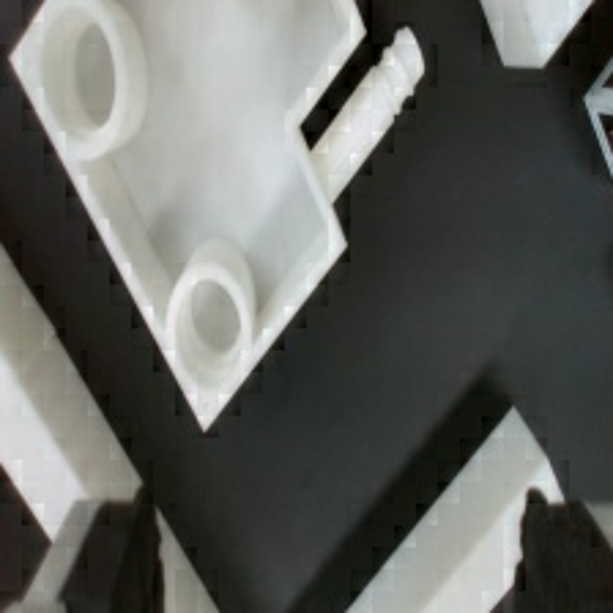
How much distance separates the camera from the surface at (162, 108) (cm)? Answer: 17.6 cm
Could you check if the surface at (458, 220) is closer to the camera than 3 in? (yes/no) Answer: no
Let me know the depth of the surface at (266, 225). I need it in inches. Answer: 7.3 in
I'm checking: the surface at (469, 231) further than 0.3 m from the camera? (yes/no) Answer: no
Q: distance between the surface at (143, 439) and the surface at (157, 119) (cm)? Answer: 8.3 cm
